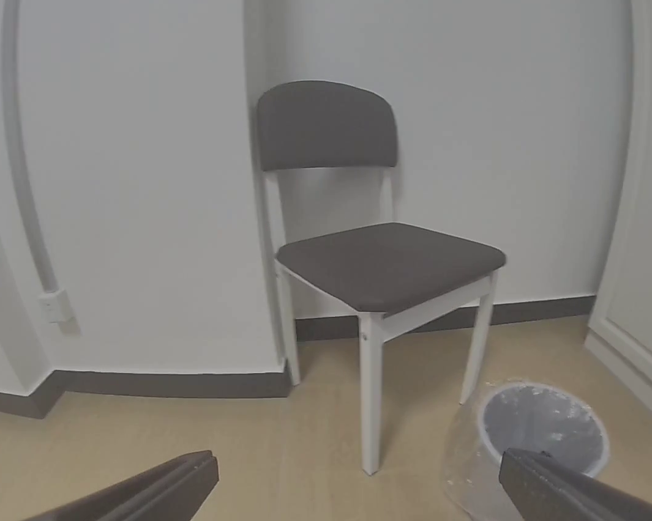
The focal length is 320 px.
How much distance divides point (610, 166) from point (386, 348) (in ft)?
3.57

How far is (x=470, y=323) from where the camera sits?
43.65 inches

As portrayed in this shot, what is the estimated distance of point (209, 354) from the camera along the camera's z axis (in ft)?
2.64

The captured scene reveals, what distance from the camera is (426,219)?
3.228ft

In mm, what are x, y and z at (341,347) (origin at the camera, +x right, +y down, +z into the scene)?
(50, 298, 1059)

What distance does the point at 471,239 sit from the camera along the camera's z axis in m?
1.00

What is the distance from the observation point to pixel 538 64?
80.3 cm

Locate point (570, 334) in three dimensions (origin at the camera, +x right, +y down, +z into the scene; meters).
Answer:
(0.954, 0.268, 1.002)

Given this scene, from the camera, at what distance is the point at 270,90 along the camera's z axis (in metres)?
0.65

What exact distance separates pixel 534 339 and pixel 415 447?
687 millimetres

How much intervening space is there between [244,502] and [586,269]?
141.6cm

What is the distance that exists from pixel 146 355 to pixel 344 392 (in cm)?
57.3

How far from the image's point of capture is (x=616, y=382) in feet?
2.36

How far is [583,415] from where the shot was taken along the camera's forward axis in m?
0.41

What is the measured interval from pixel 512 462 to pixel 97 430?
1.04m

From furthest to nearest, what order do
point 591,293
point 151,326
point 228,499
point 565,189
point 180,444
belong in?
point 591,293
point 565,189
point 151,326
point 180,444
point 228,499

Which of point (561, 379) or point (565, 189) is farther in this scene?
point (565, 189)

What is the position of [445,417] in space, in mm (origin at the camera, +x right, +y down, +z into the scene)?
(305, 403, 718)

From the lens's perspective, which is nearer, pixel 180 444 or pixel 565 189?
pixel 180 444

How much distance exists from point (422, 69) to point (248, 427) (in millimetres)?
1100

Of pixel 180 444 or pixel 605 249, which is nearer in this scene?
pixel 180 444

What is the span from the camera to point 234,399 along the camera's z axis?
2.760 ft

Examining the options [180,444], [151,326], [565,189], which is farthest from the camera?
[565,189]
